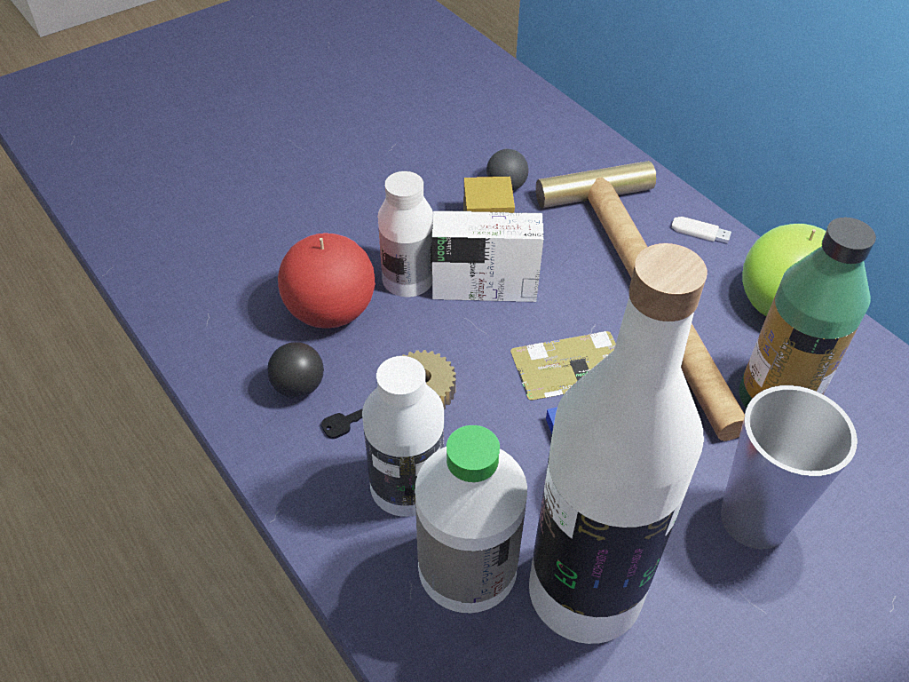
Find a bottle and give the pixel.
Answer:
(406, 236)

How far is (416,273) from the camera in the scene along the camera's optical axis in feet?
2.521

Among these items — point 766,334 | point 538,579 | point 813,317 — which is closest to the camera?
point 538,579

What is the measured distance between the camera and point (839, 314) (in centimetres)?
61.0

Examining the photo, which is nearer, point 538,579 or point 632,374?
point 632,374

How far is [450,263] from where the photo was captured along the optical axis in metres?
0.752

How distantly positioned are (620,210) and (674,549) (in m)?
0.322

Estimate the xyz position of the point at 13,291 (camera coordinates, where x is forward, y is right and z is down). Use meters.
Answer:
(1.983, -0.948, -0.106)

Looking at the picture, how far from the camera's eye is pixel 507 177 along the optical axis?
828mm

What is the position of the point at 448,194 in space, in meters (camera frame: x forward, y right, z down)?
(0.875, -0.005, -0.139)

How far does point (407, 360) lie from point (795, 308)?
26.5 centimetres

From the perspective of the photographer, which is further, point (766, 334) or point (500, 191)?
point (500, 191)

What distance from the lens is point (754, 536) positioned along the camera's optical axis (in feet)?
2.045

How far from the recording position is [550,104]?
97.1cm

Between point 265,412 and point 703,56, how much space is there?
2.500ft

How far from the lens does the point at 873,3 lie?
938 mm

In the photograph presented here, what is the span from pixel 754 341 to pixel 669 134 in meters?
0.588

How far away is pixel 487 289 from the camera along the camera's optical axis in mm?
775
